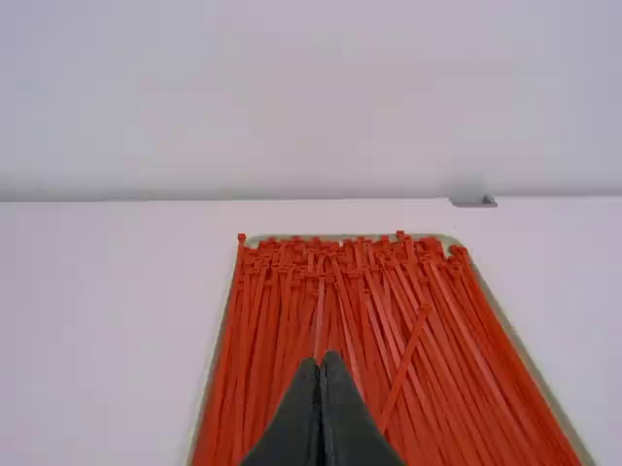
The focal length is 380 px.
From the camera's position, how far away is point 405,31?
1.565 feet

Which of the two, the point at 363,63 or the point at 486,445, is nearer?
the point at 486,445

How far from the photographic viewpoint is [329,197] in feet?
1.936

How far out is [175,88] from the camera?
0.497m

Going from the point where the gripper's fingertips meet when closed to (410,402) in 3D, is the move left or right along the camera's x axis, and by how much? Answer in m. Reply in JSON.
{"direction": "right", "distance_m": 0.065}

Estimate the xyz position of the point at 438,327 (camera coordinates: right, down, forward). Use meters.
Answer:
(0.105, 0.080, 0.333)

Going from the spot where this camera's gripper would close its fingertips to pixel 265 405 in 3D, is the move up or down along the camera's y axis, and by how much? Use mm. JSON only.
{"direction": "down", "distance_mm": 88}

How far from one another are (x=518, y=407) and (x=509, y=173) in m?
0.408

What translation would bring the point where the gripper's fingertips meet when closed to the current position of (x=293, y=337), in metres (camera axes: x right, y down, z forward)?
(-0.022, 0.053, 0.233)

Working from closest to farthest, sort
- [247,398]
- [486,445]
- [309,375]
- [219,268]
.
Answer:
[309,375]
[486,445]
[247,398]
[219,268]

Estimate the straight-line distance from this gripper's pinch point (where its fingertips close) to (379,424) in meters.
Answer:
0.194

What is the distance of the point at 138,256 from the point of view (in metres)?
0.435

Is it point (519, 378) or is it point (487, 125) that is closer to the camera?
point (519, 378)

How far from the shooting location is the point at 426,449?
0.247 metres

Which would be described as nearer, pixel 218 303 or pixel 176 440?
pixel 176 440

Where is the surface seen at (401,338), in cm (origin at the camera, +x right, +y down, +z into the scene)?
(7.1, 8.8, 32.9)

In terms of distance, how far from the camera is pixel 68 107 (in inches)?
19.76

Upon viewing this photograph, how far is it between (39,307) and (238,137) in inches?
12.31

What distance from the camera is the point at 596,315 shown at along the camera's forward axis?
366 millimetres

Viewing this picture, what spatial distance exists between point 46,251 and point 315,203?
34.0 cm

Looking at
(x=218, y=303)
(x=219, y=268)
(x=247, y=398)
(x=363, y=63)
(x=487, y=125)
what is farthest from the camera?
(x=487, y=125)

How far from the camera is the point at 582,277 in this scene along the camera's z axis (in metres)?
0.416

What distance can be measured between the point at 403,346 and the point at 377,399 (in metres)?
0.057

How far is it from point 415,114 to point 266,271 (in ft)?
1.020

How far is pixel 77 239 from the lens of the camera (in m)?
0.463

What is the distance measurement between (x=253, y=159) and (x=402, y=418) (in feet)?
1.334

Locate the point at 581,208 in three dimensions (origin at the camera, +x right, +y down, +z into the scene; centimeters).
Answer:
(38.3, -4.1, 54.9)
